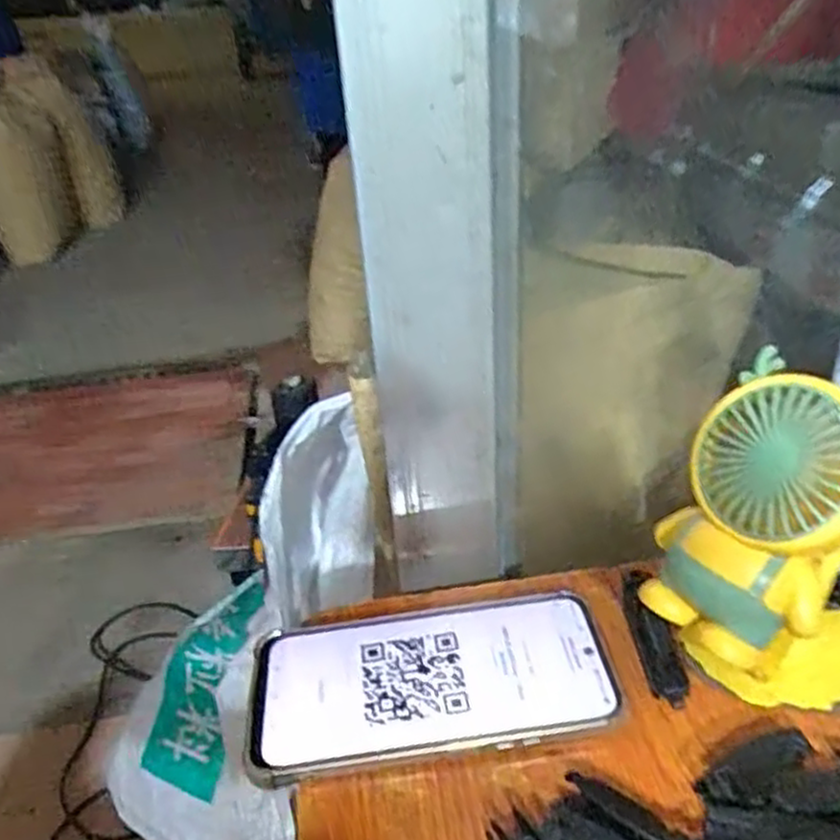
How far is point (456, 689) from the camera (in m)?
0.344
